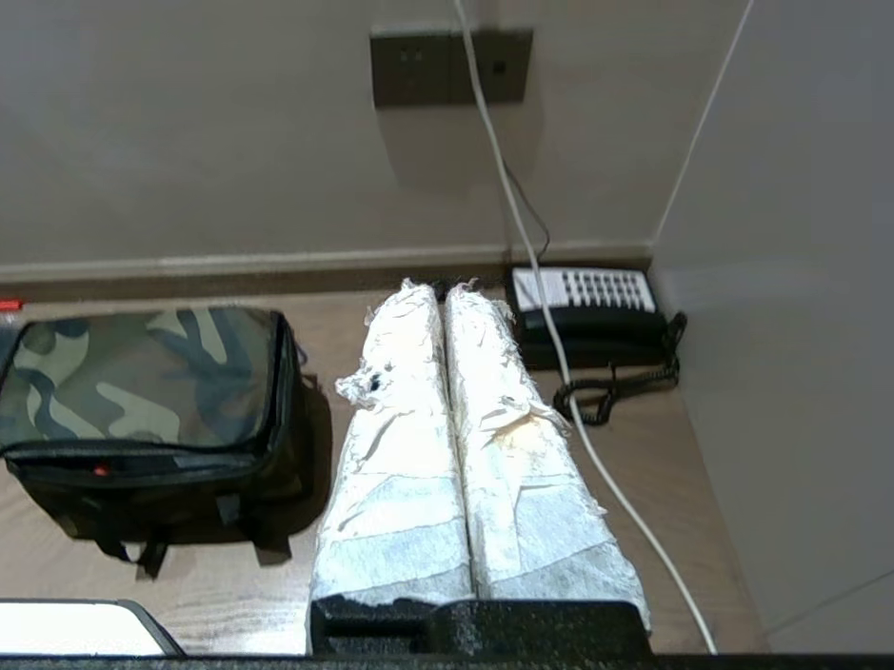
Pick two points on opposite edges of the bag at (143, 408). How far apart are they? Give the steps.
True span ≈ 30.5 cm
Endpoints: (136, 313), (155, 568)
Span in the image = √((155 - 136)² + (568 - 313)²) = 256 px
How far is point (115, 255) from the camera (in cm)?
92.1
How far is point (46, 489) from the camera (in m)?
0.647
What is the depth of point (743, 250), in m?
0.667
